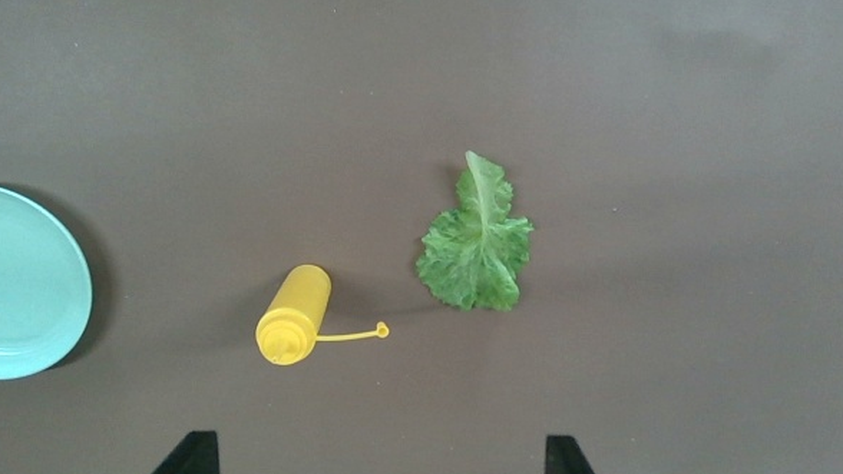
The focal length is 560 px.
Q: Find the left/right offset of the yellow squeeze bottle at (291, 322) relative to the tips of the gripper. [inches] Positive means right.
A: -3.5
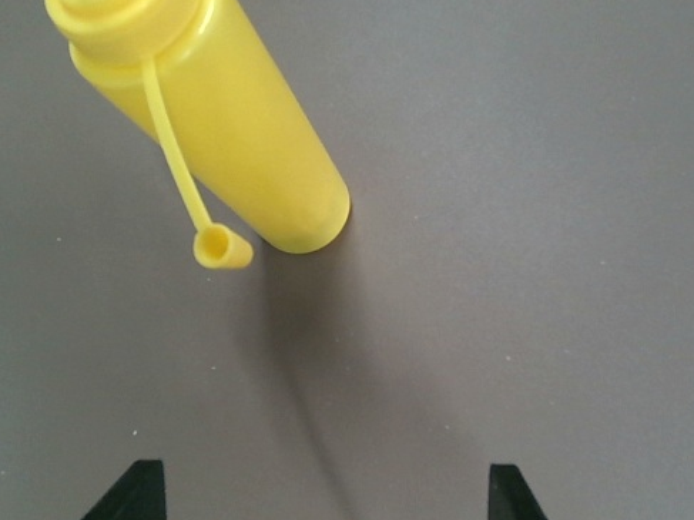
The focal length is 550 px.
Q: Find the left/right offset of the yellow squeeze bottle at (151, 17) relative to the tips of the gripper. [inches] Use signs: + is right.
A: -1.6
